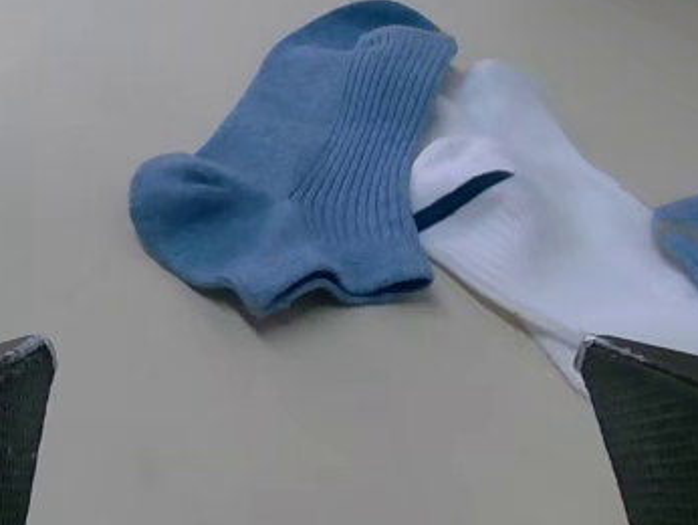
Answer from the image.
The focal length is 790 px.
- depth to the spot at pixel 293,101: 11.4 in
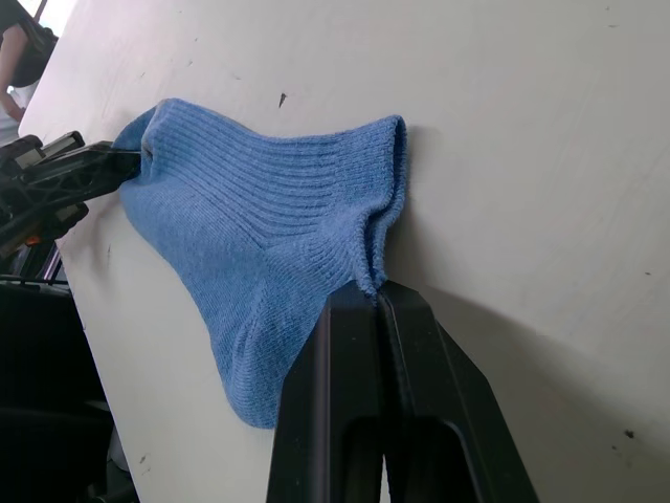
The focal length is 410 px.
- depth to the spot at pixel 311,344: 2.8 in
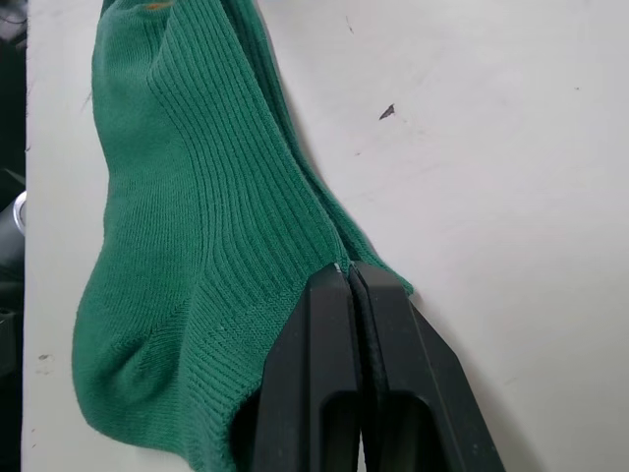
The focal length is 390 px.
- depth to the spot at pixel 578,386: 3.6 in
